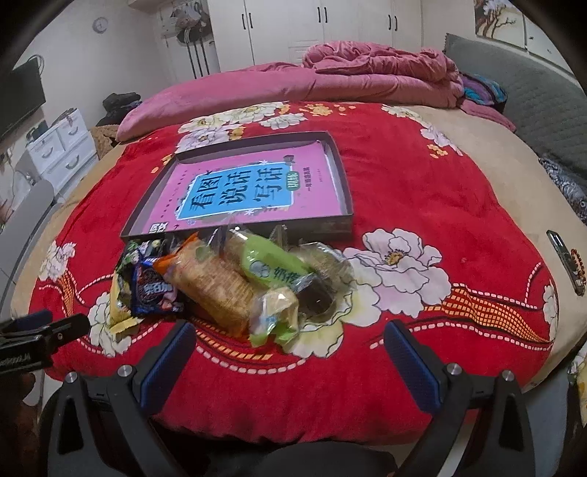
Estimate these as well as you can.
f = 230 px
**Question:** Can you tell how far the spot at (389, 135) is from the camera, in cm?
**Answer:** That's 37.4 cm.

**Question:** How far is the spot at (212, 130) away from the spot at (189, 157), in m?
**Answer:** It comes to 0.123 m.

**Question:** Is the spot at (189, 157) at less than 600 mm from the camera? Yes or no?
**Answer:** yes

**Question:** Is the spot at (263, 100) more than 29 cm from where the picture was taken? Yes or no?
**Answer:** yes

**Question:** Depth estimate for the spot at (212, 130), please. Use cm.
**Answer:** Around 45.0 cm.

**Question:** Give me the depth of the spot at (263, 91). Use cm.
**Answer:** 56.2 cm.

